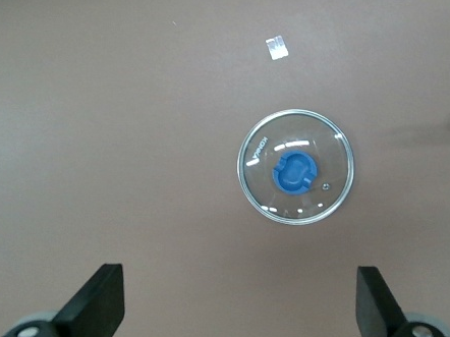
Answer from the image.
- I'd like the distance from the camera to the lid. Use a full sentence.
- The lid is at a depth of 55.5 cm.
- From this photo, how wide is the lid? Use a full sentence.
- The physical width of the lid comes out to 16.9 cm.
